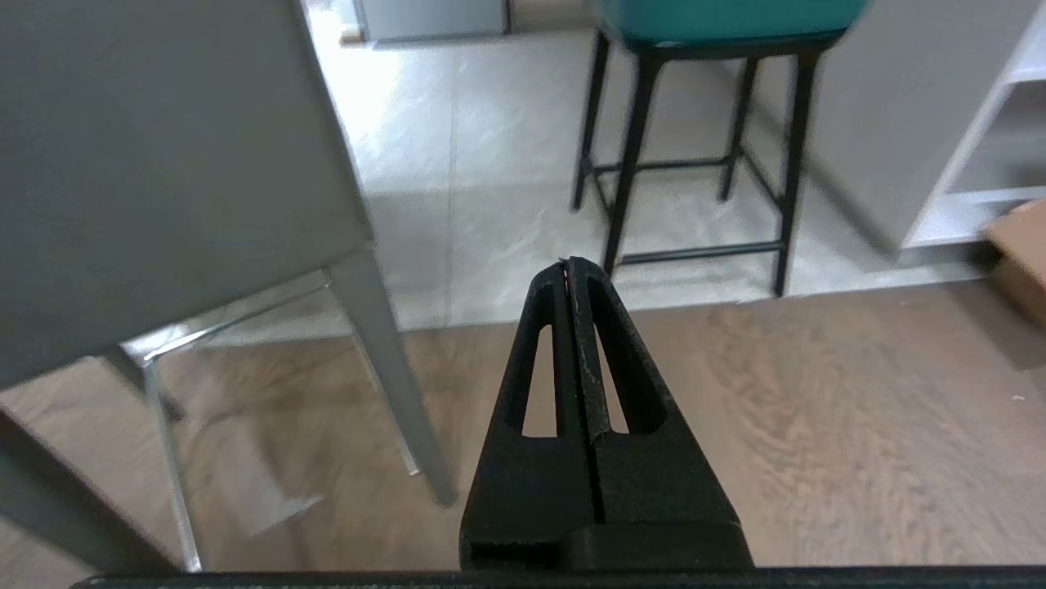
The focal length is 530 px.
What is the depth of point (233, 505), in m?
0.88
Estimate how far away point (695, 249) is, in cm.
107.6
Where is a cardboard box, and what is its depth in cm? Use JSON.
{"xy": [1018, 230], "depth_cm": 101.8}
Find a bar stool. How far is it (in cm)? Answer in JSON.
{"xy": [666, 29], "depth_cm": 74.6}
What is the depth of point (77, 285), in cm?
37.0
